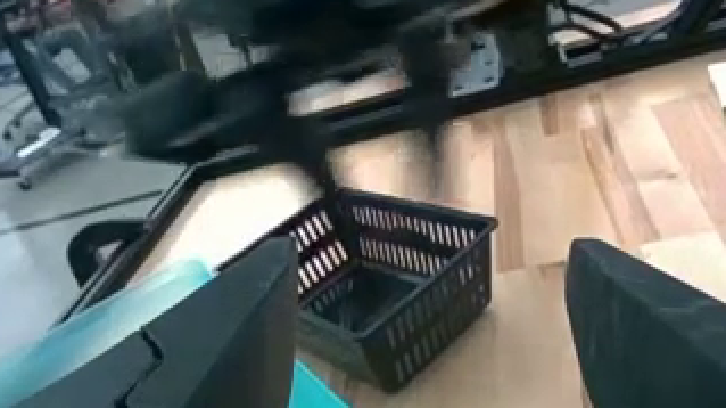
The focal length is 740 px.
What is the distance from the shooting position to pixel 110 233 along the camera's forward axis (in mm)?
856

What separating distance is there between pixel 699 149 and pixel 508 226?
0.186 m

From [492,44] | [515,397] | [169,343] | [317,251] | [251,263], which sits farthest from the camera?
[492,44]

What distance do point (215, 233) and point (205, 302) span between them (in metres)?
0.759

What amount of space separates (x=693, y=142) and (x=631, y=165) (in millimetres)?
59

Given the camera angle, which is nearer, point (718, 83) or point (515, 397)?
point (515, 397)

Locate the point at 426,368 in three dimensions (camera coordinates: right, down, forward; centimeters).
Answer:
(4.3, 11.0, 51.0)

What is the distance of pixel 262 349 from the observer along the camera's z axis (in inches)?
3.27

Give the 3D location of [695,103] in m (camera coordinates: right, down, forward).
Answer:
(0.332, -0.100, 0.727)

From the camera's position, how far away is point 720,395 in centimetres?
6.9

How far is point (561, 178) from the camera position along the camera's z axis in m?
0.686

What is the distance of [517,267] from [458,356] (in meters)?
0.105

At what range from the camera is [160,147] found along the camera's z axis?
11.41 inches

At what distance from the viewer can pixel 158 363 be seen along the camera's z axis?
0.069 m

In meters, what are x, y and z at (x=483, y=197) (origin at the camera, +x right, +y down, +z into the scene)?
(0.115, -0.008, 0.704)

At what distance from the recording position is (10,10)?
4.384 meters

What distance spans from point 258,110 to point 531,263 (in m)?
0.350

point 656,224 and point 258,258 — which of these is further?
point 656,224

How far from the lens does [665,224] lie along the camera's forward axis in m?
0.565

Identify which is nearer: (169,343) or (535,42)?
(169,343)

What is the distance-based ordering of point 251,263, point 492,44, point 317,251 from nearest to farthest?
1. point 251,263
2. point 317,251
3. point 492,44

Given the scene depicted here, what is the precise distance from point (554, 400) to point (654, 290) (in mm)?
384

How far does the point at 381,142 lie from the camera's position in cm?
92.4
